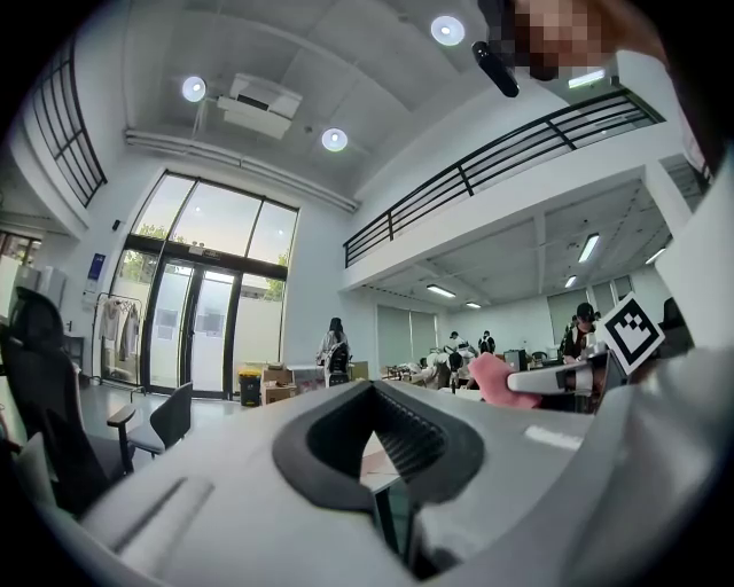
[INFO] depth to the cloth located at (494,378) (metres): 0.19
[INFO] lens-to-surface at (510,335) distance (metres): 4.50
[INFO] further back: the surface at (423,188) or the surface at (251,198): surface at (251,198)
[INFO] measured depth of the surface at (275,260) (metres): 3.23
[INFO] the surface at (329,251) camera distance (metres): 3.77
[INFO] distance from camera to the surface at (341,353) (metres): 2.31
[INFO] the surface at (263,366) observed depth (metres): 2.68
